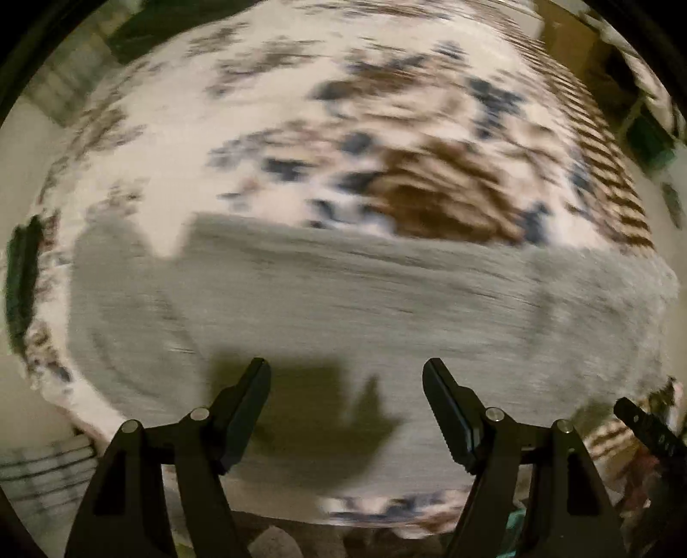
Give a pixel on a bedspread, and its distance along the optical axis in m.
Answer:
[266,128], 0.246 m

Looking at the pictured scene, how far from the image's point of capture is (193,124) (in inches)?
10.48

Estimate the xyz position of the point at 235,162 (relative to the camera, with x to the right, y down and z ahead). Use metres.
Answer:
(-0.117, -0.137, 0.241)

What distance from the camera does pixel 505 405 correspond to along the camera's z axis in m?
0.169

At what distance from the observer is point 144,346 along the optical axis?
0.203 metres

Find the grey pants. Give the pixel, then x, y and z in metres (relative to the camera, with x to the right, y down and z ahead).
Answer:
(366, 301), at (0.016, 0.008, 0.193)

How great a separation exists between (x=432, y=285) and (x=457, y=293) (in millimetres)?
21

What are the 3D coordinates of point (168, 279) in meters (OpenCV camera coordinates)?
(-0.178, -0.012, 0.223)

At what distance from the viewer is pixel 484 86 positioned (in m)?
0.227

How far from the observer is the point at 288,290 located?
20.2cm

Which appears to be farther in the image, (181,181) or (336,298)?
(181,181)

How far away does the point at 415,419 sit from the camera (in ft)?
0.588

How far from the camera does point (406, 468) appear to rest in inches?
7.00

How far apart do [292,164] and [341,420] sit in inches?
9.13

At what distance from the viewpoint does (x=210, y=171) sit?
24.4 centimetres

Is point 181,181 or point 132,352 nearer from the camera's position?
point 132,352

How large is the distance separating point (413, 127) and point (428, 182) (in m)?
0.073

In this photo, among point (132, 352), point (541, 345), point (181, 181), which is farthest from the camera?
point (181, 181)

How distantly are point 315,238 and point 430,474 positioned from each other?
0.225 metres
